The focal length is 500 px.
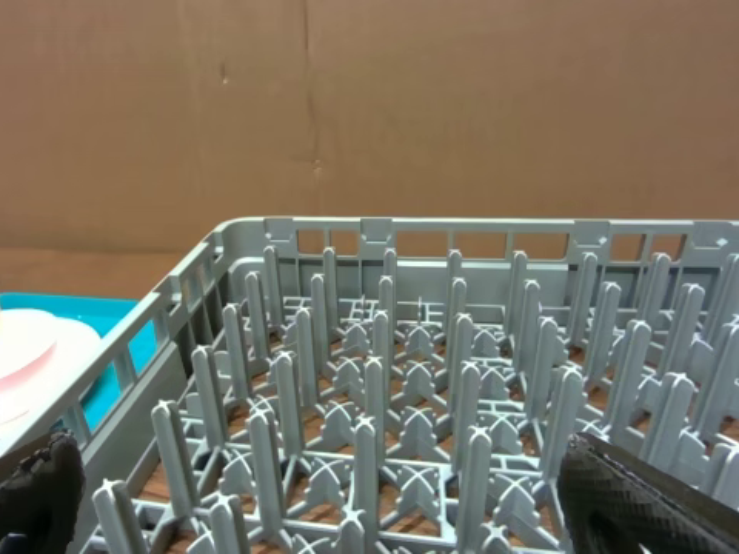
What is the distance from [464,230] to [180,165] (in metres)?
0.372

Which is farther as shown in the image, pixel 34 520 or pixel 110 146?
pixel 110 146

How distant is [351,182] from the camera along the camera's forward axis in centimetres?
59.2

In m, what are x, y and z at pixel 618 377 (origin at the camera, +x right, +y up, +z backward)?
(0.160, -0.065, -0.341)

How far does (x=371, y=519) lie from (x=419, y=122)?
421mm

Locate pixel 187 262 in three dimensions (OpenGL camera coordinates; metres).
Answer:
(-0.147, 0.012, -0.390)

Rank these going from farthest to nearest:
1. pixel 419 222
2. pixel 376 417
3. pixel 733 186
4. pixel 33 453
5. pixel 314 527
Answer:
pixel 733 186
pixel 419 222
pixel 376 417
pixel 314 527
pixel 33 453

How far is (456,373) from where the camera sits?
1.221ft

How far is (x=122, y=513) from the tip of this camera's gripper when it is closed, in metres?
0.166

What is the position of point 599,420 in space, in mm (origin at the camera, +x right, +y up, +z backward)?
(156, -98, -358)

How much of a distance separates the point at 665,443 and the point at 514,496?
0.084 meters

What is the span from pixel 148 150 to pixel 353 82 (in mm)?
276

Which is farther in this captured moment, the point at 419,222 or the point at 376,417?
the point at 419,222

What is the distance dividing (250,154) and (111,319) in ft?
0.818

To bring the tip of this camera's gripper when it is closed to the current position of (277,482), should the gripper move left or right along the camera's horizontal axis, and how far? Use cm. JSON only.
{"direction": "left", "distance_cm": 4.0}

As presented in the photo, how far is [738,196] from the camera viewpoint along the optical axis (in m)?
0.549

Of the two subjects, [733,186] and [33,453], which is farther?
[733,186]

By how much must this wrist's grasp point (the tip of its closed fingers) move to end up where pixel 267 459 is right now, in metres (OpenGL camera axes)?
(-0.044, -0.061, -0.162)

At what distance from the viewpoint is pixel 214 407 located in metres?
0.319

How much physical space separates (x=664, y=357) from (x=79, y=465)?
1.390 feet

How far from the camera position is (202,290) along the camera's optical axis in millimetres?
417

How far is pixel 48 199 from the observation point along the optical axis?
2.184 feet

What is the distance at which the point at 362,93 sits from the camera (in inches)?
21.58

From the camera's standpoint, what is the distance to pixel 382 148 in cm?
57.1

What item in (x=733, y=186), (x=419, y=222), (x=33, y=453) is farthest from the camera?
(x=733, y=186)

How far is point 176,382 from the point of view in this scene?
0.358m

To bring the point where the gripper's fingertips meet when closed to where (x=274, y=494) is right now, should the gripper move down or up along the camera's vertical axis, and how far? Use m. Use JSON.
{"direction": "down", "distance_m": 0.082}
